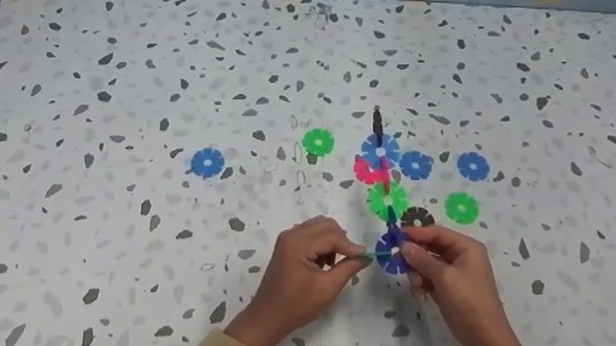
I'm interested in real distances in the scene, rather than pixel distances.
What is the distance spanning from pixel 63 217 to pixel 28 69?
0.798 ft

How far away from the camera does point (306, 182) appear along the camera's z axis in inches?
24.55

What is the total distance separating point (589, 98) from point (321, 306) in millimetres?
526

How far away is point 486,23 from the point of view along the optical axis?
0.772m

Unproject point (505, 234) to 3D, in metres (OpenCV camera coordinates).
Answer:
(0.241, 0.074, 0.608)

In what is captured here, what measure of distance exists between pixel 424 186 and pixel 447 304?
0.656ft

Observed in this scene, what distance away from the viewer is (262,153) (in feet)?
2.095

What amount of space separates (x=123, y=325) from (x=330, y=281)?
0.235m

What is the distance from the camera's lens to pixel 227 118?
2.164 ft

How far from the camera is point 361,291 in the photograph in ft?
1.854

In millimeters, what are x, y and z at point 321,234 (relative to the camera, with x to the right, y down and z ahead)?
(13, 57, 466)

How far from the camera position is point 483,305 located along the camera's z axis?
1.463ft

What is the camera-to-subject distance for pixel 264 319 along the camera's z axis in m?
0.456

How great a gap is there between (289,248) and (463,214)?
26.6 centimetres

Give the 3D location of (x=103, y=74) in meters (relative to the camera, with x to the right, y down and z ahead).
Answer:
(-0.291, -0.141, 0.682)

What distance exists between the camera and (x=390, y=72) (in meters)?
0.714

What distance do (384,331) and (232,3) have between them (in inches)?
20.91

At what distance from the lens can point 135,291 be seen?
0.551 meters
